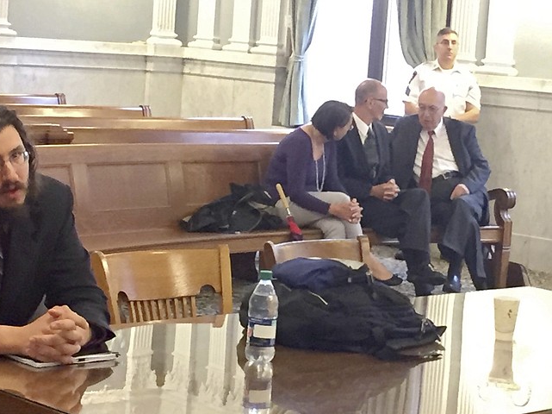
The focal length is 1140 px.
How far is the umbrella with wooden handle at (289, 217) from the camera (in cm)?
635.5
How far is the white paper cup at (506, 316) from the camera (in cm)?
302.0
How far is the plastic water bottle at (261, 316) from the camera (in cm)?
267.4
